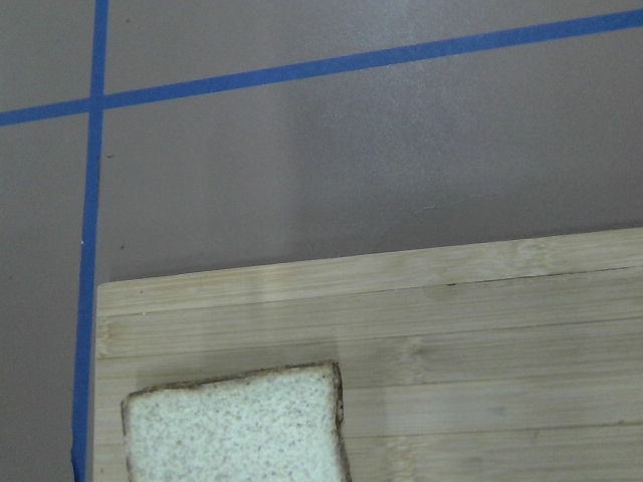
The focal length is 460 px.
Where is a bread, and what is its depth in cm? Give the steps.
Location: (264, 424)
Endpoints: (124, 441), (341, 421)
Size in the image = sqrt((341 - 124)^2 + (441 - 421)^2) = 218 px
Actual size: about 10.8 cm
Depth = focal length * actual size / size in the image = 460 * 10.8 / 218 = 22.8 cm
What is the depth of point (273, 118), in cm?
27.9
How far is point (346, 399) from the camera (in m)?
0.230
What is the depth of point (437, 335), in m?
0.226
